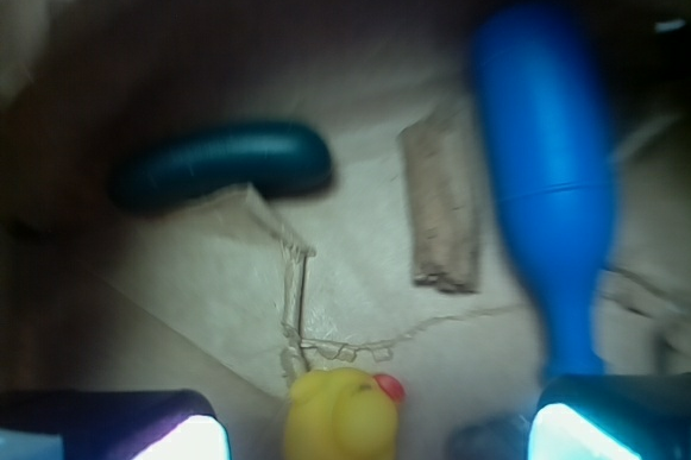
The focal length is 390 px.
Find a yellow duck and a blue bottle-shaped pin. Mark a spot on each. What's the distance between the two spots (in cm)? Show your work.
Yellow duck: pixel (341, 422), depth ≈ 10.2 cm
Blue bottle-shaped pin: pixel (538, 83), depth ≈ 10.7 cm
Difference in the image plane ≈ 10.7 cm
Depth difference = 10.7 − 10.2 = 0.5 cm
Distance = √(difference in the image plane² + depth difference²) = √(10.7² + 0.5²) = 10.7 cm
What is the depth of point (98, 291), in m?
0.136
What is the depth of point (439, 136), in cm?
12.6
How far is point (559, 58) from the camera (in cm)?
10.6
